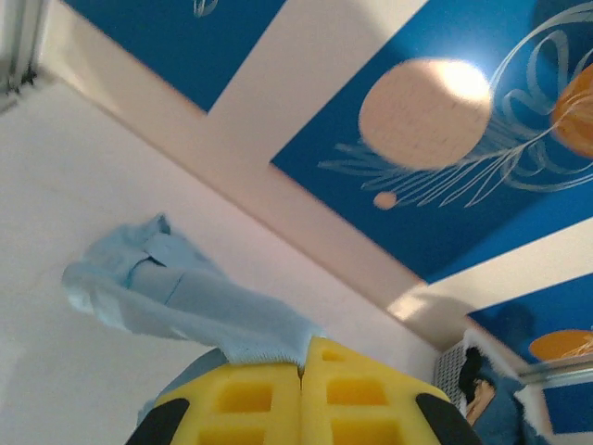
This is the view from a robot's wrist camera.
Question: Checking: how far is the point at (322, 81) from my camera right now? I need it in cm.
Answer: Approximately 49.9 cm.

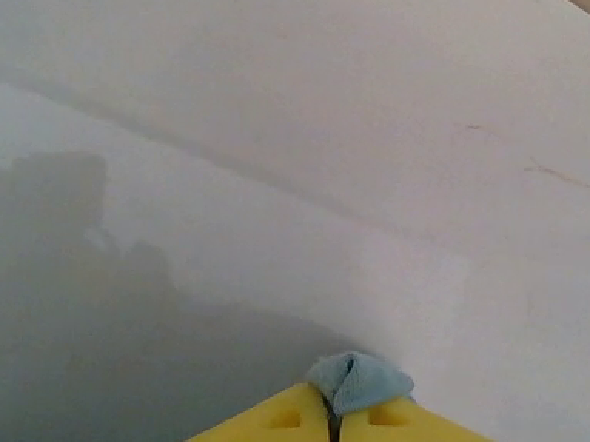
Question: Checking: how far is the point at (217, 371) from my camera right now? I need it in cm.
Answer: Approximately 19.1 cm.

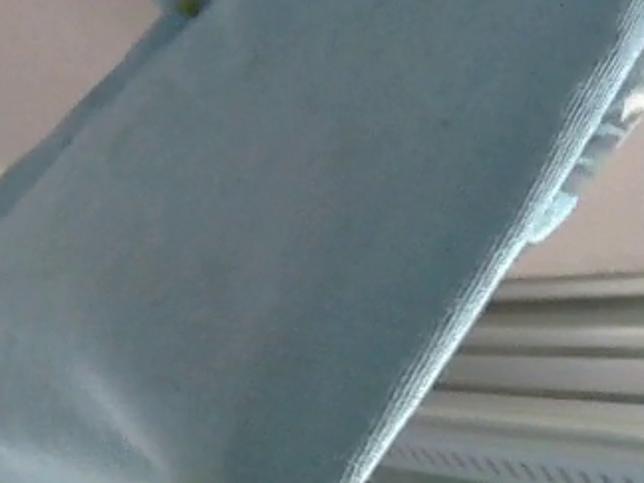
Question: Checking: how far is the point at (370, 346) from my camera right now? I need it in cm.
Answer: Approximately 8.2 cm.

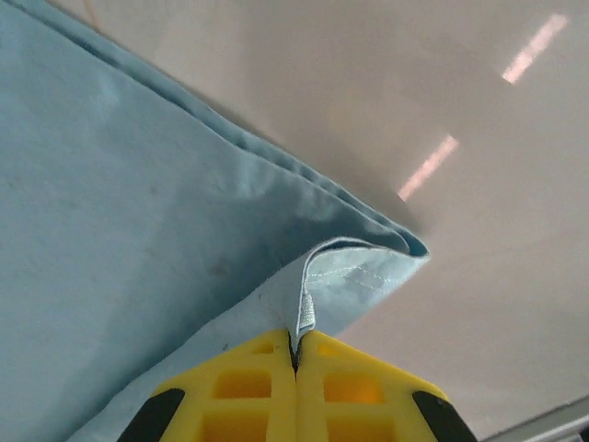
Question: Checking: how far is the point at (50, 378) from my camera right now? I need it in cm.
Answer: Approximately 23.8 cm.

